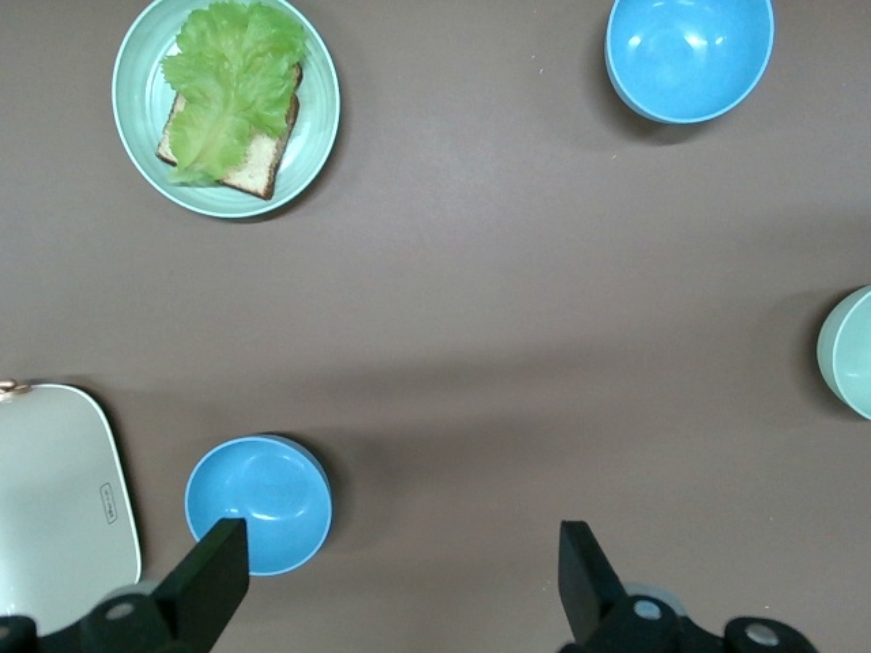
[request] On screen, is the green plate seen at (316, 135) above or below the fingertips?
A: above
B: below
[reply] A
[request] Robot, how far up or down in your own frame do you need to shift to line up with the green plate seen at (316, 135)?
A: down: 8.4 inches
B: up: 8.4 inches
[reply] B
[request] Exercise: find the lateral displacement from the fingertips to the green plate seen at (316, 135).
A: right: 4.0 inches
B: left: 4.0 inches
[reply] B
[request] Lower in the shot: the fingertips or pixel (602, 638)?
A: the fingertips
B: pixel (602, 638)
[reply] B
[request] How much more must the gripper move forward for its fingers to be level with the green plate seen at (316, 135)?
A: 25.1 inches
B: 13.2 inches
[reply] B
